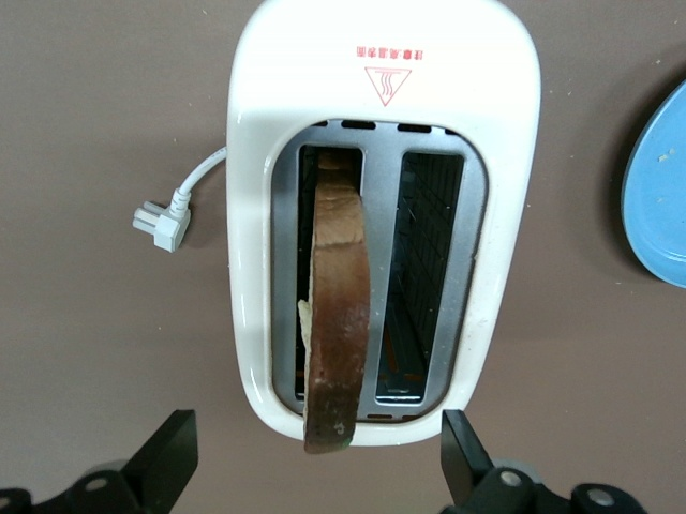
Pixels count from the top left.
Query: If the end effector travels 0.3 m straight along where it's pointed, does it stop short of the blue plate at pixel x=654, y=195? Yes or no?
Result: No.
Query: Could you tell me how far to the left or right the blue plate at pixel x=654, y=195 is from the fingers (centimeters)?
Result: Should be 25.5 cm right.
